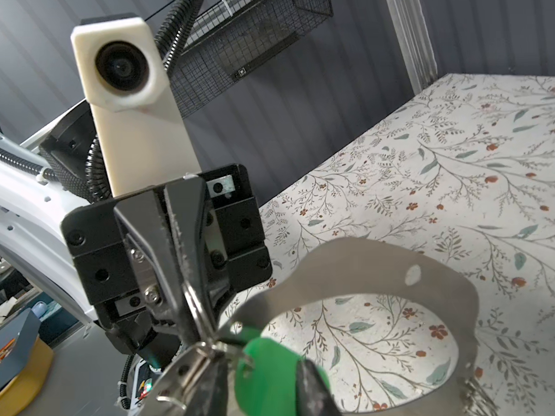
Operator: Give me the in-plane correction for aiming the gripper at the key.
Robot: right: 0.3 cm and down: 0.3 cm
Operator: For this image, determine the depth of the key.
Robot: 9.3 cm
